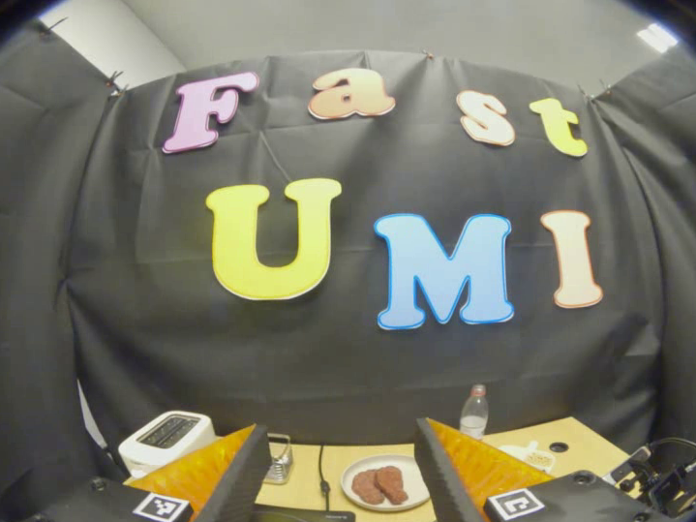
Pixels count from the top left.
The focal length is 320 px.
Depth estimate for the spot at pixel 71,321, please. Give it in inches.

~26.5 inches

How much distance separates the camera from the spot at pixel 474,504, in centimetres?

~6.2 centimetres

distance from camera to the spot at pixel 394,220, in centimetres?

~72.4 centimetres

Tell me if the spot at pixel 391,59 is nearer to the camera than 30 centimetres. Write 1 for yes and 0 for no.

0

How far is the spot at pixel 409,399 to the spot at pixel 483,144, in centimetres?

~81.2 centimetres

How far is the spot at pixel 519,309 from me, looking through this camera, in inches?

~27.7 inches

